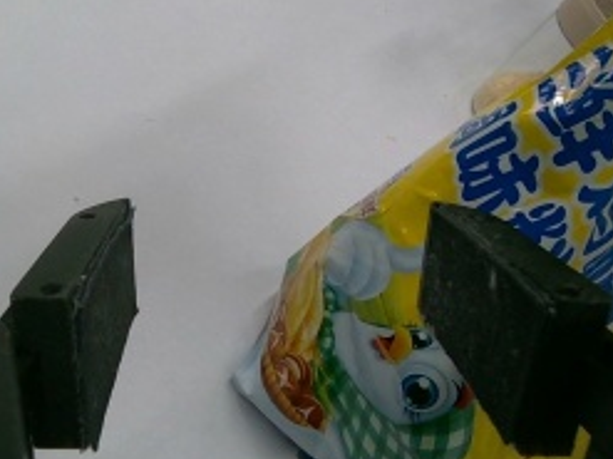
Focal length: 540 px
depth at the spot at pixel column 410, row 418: 0.16 metres
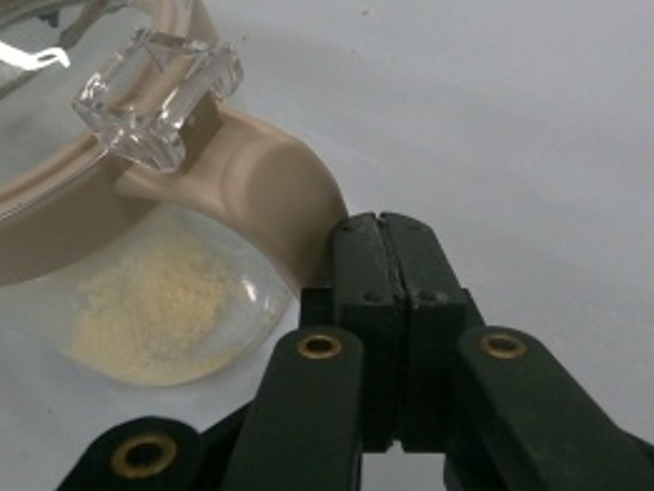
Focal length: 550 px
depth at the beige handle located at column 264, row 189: 0.08 metres
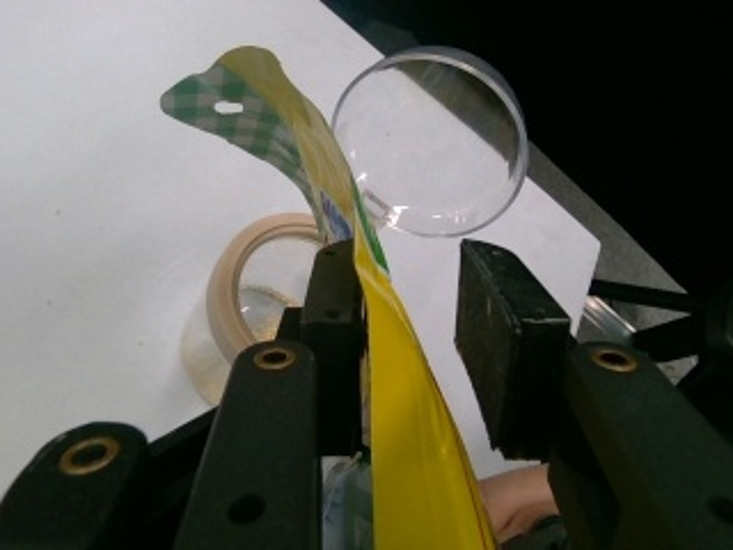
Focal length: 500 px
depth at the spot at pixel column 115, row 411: 0.24 metres
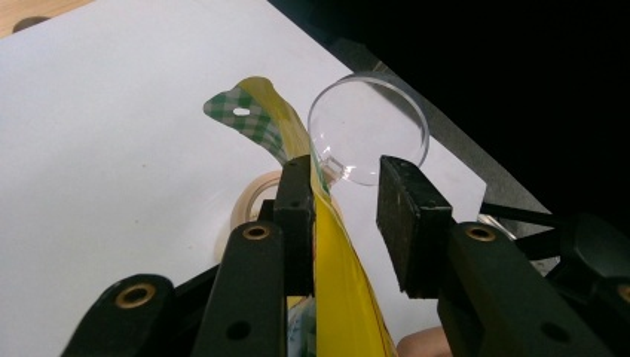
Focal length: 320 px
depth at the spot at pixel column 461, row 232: 0.07 metres
